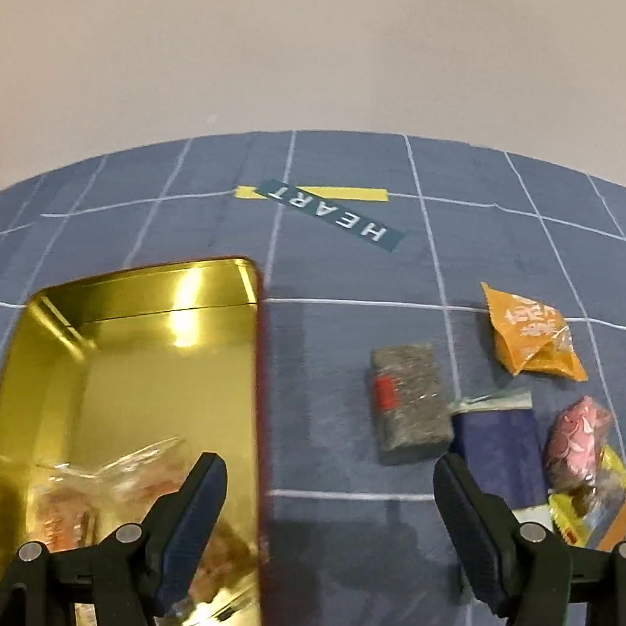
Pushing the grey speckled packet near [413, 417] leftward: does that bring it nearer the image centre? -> yes
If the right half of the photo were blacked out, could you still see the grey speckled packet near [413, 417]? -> no
